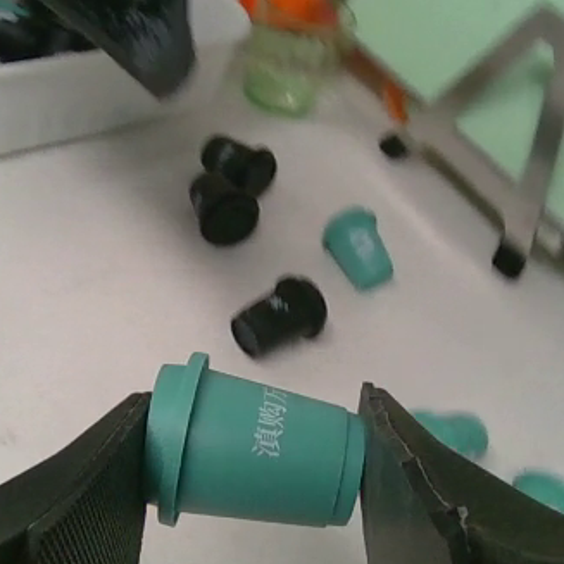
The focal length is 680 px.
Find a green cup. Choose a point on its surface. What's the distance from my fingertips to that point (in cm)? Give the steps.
Where the fingertips would meet: pixel (229, 410), depth ≈ 14.9 cm
Green cup: pixel (244, 449), depth ≈ 13.2 cm
Ahead = object depth - fingertip depth = 13.2 - 14.9 = -1.7 cm
Right of the fingertips ≈ 0.3 cm
Down from the fingertips ≈ 0.5 cm
Straight-line distance = √(ahead² + right² + down²) = √((-1.7)² + 0.3² + 0.5²) = 1.8 cm
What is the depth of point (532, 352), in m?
0.420
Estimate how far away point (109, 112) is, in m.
0.420
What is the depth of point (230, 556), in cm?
27.6
